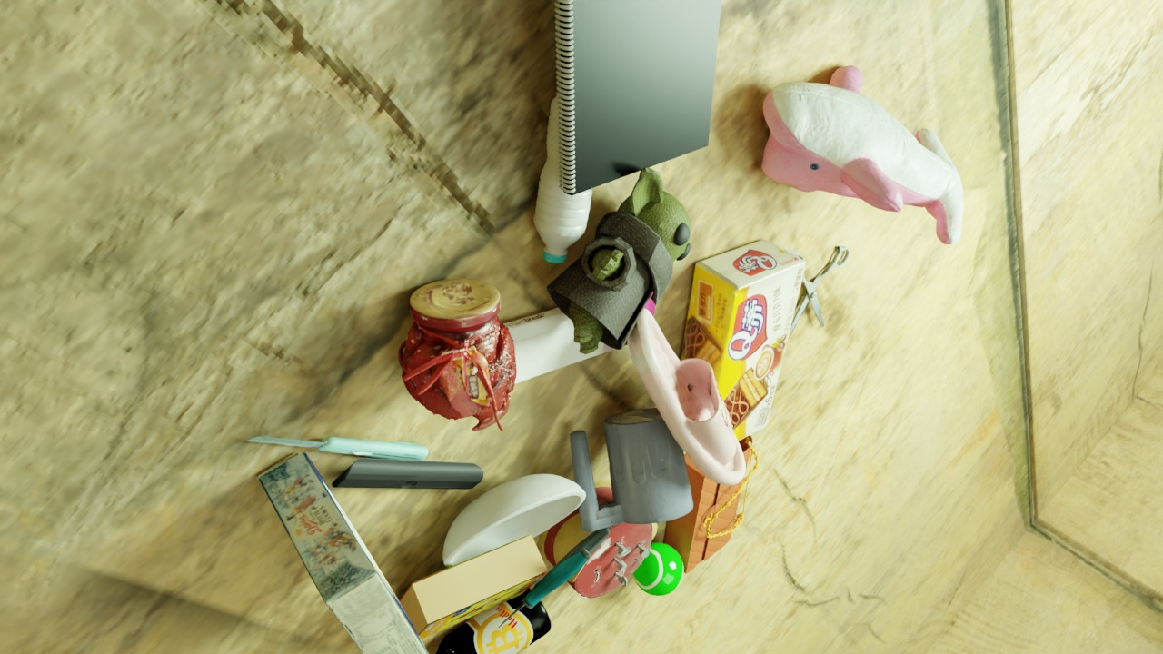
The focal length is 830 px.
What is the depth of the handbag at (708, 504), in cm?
108.2
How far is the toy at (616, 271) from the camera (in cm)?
71.7
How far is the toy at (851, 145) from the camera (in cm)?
84.4
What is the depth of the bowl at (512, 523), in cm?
80.8
